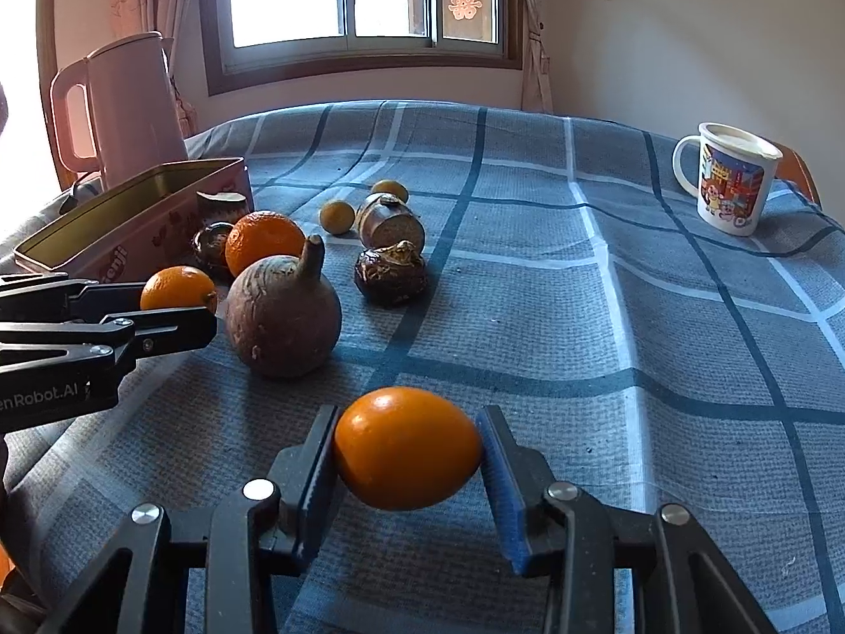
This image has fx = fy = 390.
direction to move the mug to reach the smooth orange at <407, 449>, left or right: left
The photo shows the small yellow fruit at <337, 213>, relative to the mug, on the left.
Pushing the smooth orange at <407, 449> to the mug moves it, in depth from the camera, farther
In terms of distance from the viewer, the small yellow fruit at <337, 213> is, compared with the smooth orange at <407, 449>, farther.
The mug is the target; the vertical direction the smooth orange at <407, 449> needs to travel in the image is up.
